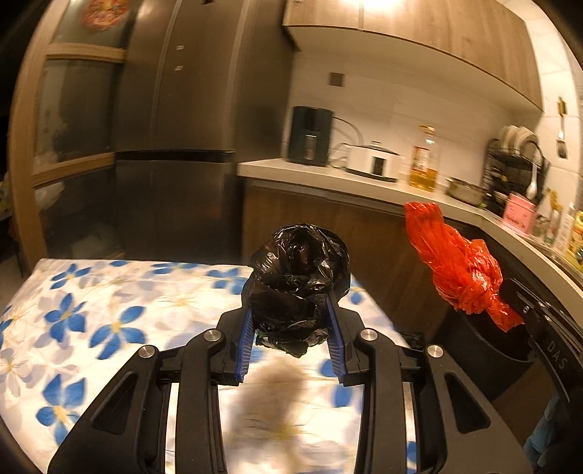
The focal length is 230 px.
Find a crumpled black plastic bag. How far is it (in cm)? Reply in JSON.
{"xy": [297, 281], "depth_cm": 11.3}
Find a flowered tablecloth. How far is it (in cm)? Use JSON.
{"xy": [109, 310], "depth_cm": 25.1}
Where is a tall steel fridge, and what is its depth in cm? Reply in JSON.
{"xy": [175, 146], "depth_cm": 72.9}
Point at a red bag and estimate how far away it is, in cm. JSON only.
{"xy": [456, 266], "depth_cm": 14.7}
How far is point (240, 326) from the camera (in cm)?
8.4
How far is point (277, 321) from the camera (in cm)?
10.1
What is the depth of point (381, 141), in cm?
114.9
